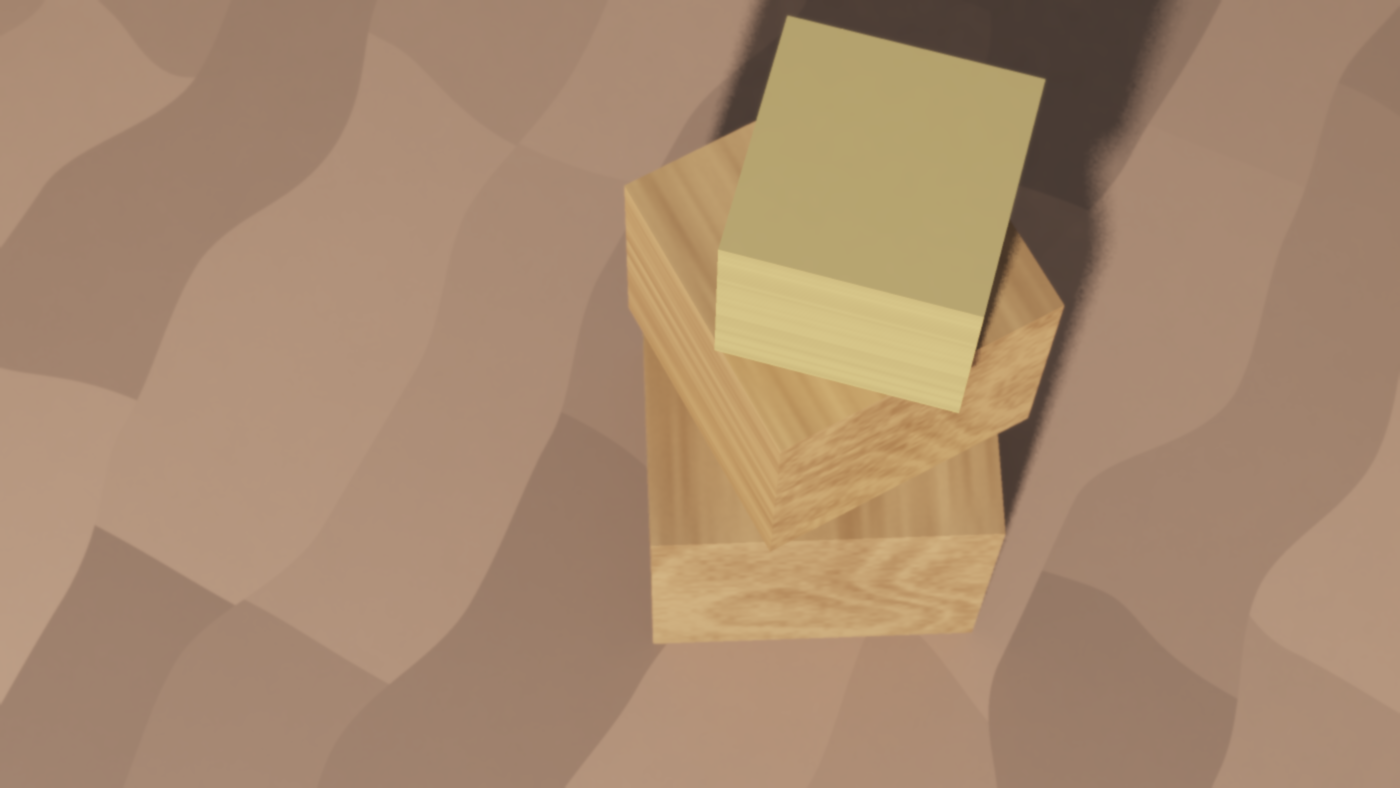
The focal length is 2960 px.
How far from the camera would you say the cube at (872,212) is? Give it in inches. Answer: 12 in
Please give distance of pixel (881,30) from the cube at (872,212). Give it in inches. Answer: 5 in
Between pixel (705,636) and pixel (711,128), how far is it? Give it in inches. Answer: 3 in
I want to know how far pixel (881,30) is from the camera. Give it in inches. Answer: 18 in
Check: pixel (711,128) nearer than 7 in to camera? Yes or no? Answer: no
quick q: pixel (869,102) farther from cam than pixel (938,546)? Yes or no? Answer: no
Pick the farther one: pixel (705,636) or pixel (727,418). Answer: pixel (705,636)
